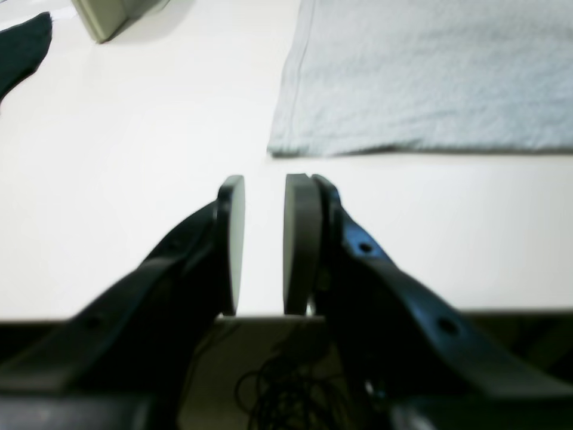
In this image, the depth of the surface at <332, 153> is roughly 24.0cm.
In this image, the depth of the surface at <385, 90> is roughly 27.2cm.
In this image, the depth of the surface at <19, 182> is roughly 29.6cm.
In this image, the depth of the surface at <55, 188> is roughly 27.9cm.
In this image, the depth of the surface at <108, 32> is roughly 48.1cm.
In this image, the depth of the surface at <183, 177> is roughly 25.6cm.
